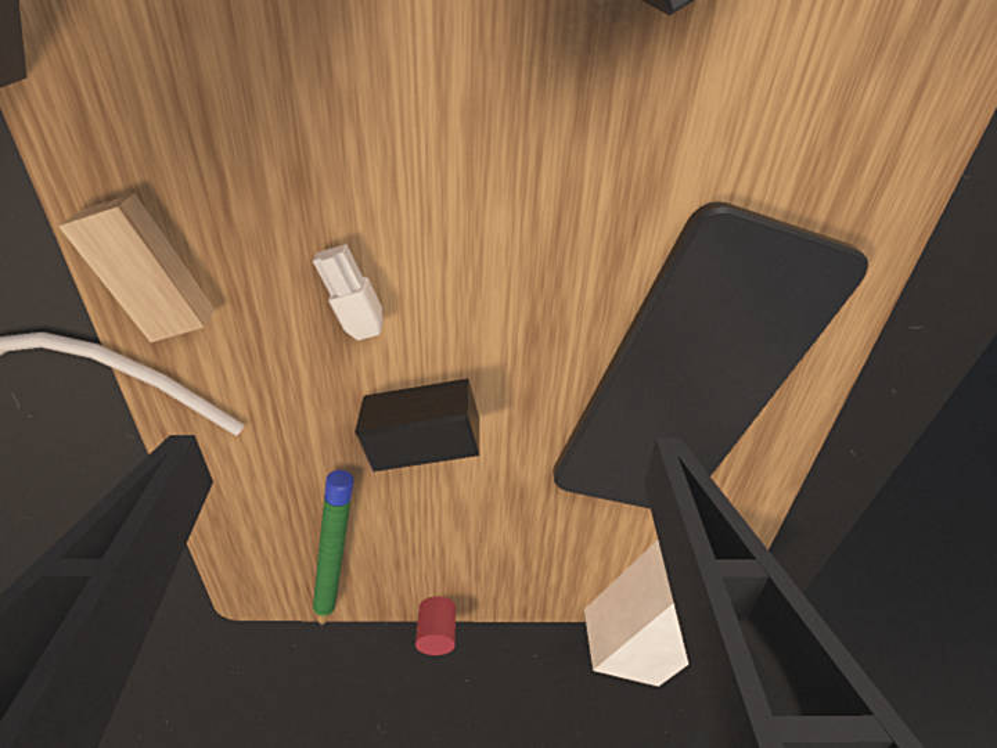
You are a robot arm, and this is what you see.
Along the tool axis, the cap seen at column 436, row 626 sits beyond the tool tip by 10.1 centimeters.
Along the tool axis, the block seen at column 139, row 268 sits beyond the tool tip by 11.0 centimeters.
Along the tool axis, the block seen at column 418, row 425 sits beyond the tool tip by 9.7 centimeters.
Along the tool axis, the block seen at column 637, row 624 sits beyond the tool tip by 8.9 centimeters.
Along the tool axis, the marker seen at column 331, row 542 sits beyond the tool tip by 10.8 centimeters.
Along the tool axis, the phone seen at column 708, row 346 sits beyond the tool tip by 11.6 centimeters.
